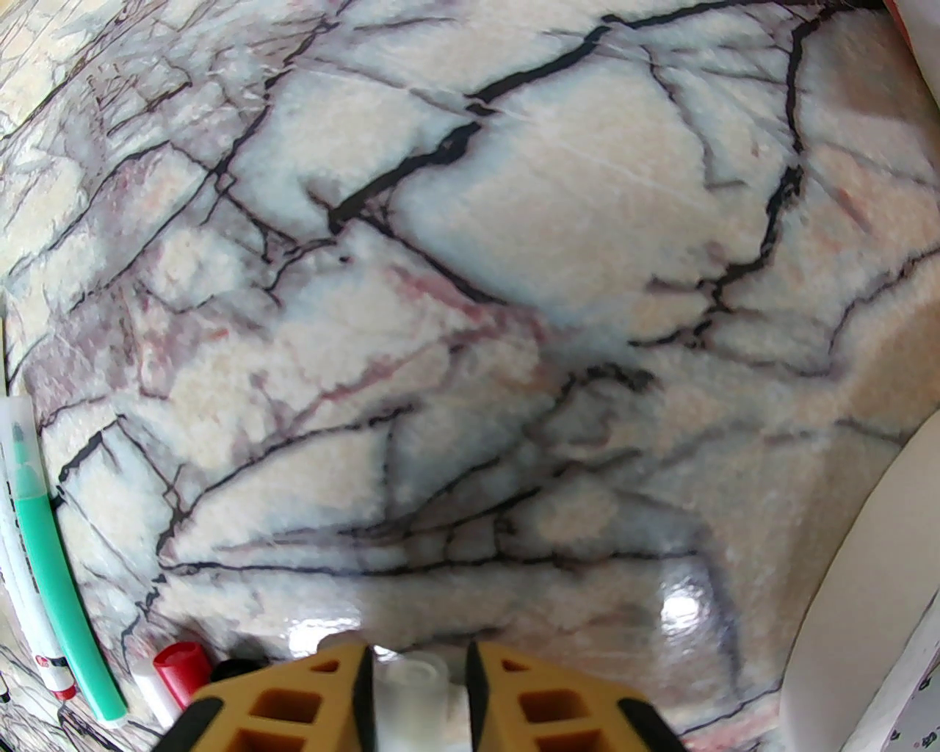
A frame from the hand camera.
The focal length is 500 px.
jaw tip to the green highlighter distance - 15.0 cm
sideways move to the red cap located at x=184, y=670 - left 6.6 cm
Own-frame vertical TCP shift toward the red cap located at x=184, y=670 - down
